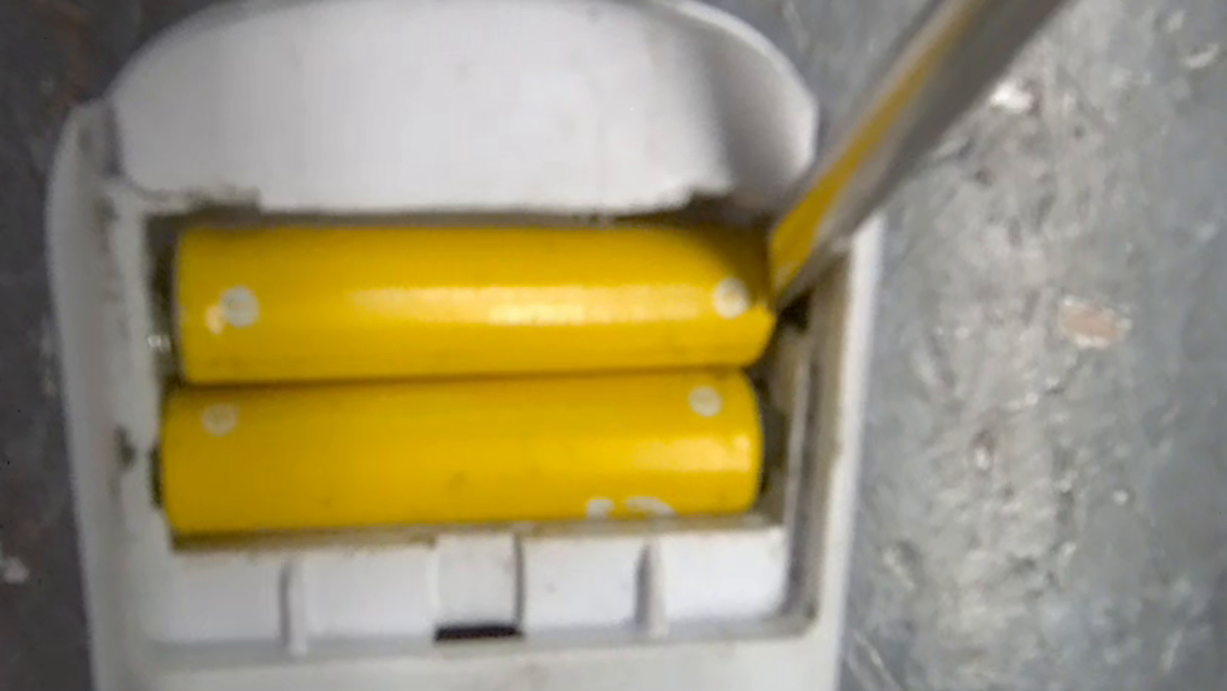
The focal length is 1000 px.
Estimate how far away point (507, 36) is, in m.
0.07
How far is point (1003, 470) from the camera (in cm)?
8.8
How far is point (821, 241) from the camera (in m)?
0.07
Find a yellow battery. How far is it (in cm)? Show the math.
Location: (544, 446)
Endpoints: (159, 462), (761, 443)
Apparent size = sqrt((761 - 159)^2 + (462 - 443)^2) = 602 px
Real size ≈ 4.3 cm
Distance = focal length * real size / apparent size = 1000 * 4.3 / 602 = 7.1 cm
